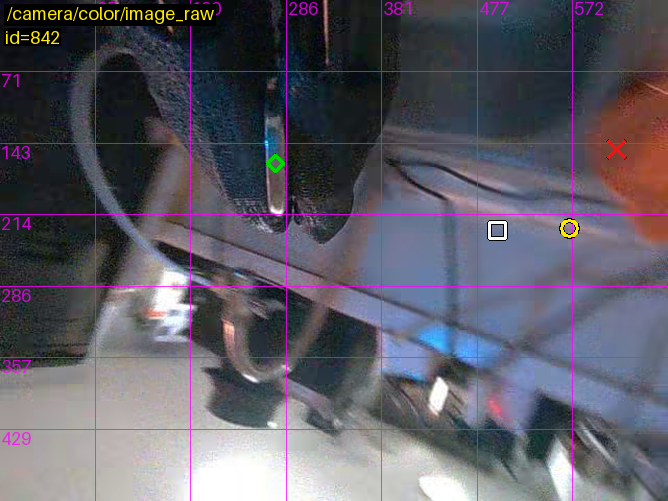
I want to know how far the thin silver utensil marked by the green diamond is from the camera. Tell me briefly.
6.8 cm.
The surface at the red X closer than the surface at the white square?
yes
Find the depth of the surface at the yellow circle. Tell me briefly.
49.6 cm, roughly.
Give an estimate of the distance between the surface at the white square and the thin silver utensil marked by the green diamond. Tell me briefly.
Roughly 50.6 cm in a straight line.
